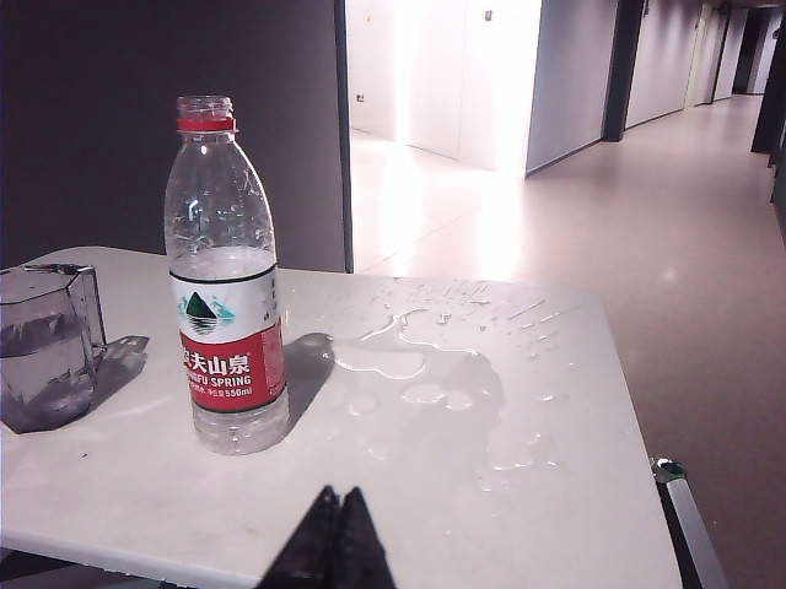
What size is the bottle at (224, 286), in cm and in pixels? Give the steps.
True size ≈ 22.8 cm
Endpoints: (205, 96), (241, 453)
Size in the image = √((241 − 205)² + (453 − 96)²) = 359 px
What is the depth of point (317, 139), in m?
2.512
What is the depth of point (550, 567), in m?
0.299
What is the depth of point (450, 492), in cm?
35.0
